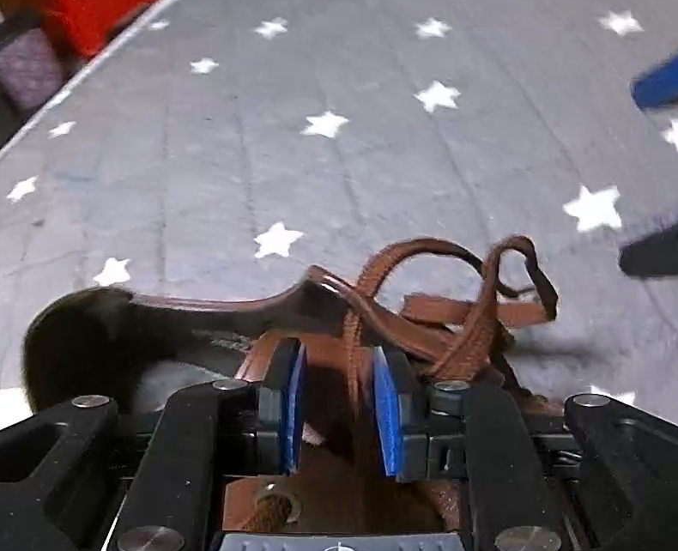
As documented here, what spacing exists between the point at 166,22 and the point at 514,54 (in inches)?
12.75

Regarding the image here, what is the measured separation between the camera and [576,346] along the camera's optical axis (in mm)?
241

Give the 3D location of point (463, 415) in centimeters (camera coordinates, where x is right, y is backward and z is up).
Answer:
(1.8, -9.3, -2.1)

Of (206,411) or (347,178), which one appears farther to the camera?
(347,178)

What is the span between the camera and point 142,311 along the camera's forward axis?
0.210m

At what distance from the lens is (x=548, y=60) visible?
354 mm

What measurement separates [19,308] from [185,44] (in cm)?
26.0

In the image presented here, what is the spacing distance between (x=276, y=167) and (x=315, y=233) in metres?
0.061

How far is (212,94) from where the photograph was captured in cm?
42.6

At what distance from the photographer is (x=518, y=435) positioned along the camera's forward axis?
0.276ft

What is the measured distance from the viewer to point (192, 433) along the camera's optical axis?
0.085 meters

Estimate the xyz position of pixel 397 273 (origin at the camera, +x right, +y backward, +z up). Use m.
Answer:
(0.026, -0.289, 0.001)

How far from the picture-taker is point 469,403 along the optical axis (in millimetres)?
95

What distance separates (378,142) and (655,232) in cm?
16.0

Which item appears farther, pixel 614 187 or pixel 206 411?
pixel 614 187

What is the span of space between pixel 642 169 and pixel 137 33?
1.476ft

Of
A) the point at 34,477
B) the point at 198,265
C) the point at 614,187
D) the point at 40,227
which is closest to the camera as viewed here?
the point at 34,477

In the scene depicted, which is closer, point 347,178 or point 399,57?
point 347,178

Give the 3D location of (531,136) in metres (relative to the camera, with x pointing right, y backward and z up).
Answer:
(0.101, -0.318, 0.071)

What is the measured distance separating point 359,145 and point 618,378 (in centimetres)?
19.4

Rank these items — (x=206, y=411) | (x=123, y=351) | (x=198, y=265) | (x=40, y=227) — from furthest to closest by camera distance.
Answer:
1. (x=40, y=227)
2. (x=198, y=265)
3. (x=123, y=351)
4. (x=206, y=411)

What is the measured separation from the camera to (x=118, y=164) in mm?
407

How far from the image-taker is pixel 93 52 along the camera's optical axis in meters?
1.963
